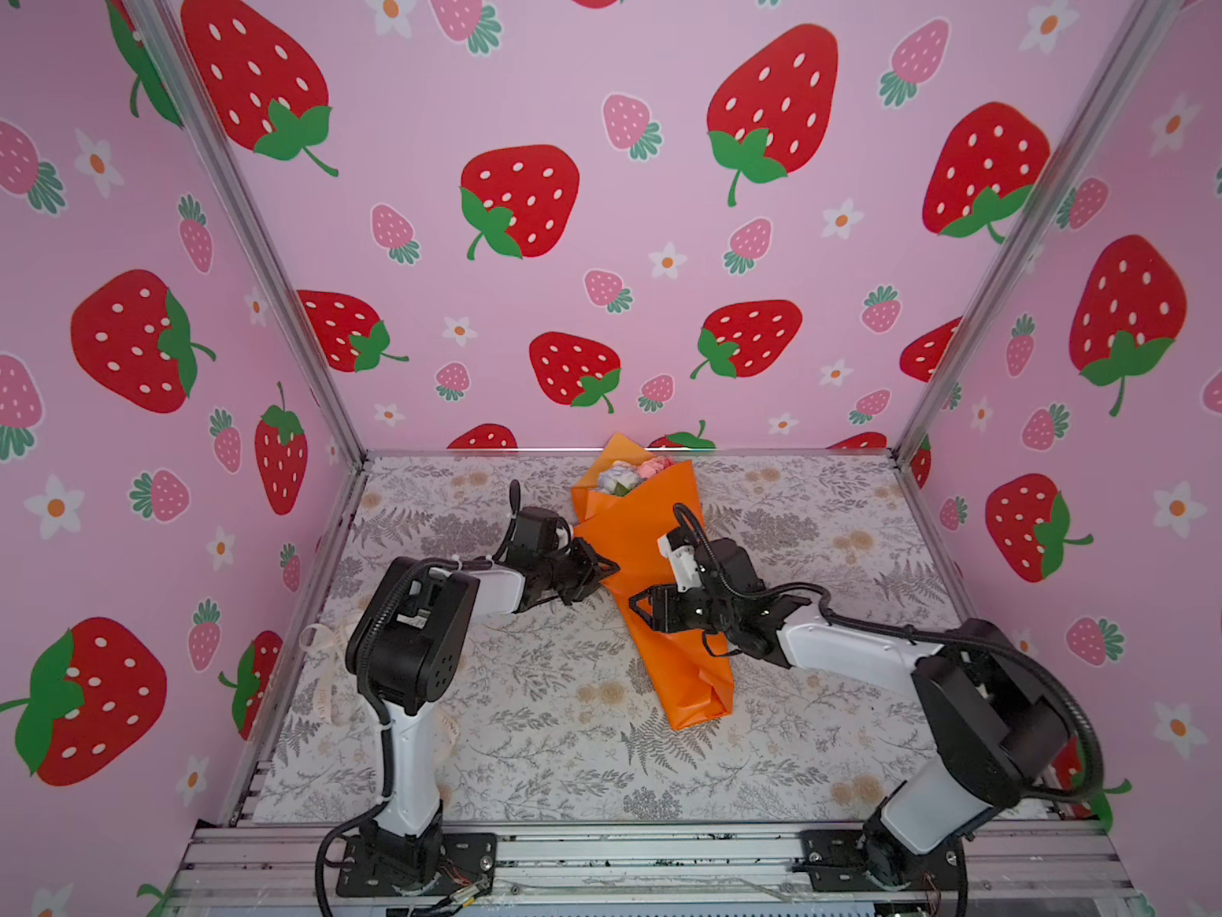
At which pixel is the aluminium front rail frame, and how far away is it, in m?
(246, 881), 0.750 m
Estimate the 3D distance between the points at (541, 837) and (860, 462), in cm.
95.5
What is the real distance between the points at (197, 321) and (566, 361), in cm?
58.0
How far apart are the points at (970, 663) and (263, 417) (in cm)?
103.1
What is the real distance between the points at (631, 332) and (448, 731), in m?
0.746
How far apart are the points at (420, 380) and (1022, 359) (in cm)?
106.3
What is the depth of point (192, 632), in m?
0.776
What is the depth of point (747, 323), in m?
1.057
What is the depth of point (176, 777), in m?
0.759
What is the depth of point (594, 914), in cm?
72.2
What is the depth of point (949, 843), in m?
0.764
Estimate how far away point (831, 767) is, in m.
0.837
